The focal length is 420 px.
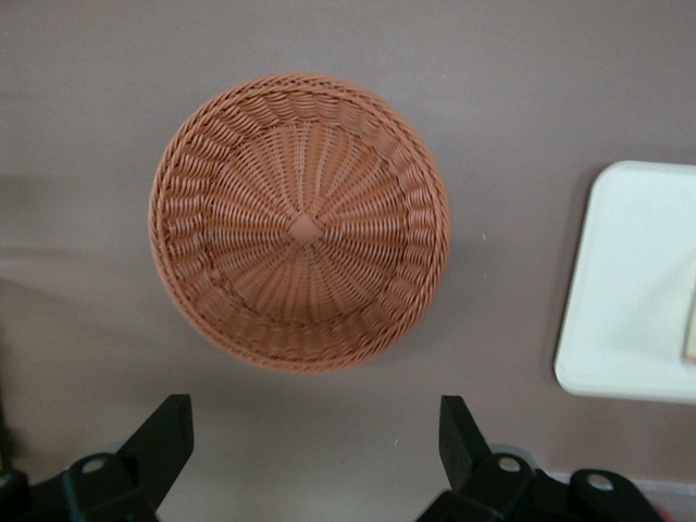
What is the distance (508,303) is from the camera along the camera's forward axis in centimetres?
48.1

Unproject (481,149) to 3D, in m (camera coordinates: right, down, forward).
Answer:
(0.136, -0.123, 0.441)

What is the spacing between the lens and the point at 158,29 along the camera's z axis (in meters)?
0.419

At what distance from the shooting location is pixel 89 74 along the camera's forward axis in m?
0.430

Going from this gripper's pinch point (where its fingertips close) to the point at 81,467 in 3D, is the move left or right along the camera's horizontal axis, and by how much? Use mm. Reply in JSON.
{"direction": "left", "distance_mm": 53}

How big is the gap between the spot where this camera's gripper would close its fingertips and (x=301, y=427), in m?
0.393

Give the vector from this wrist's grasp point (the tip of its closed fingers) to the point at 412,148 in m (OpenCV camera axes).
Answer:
(0.069, -0.161, 0.224)

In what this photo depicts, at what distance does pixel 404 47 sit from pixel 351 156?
11.9 centimetres

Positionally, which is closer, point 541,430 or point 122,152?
point 122,152

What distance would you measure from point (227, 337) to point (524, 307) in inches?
13.05

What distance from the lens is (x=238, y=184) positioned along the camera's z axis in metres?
0.442

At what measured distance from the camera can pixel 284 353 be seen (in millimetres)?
449

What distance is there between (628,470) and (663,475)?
0.149ft

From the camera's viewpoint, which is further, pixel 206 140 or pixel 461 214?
pixel 461 214

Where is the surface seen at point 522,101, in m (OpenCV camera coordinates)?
(0.175, -0.169, 0.429)

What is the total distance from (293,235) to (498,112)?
24.8 centimetres

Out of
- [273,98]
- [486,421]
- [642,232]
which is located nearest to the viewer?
[273,98]

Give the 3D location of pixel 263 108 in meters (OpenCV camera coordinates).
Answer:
(-0.083, -0.151, 0.402)

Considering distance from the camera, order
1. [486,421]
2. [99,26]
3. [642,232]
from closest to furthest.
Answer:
[99,26], [642,232], [486,421]

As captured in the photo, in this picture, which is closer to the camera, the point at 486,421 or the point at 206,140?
the point at 206,140

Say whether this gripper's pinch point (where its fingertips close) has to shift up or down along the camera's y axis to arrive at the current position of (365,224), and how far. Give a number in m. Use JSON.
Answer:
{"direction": "up", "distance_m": 0.097}

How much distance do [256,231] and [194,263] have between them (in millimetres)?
74

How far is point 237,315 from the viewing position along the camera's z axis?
46.3cm

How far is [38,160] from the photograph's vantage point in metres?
0.451

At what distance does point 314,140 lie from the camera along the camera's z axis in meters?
0.429

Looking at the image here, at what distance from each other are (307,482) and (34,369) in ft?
1.198

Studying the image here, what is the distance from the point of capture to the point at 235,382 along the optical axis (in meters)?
0.511
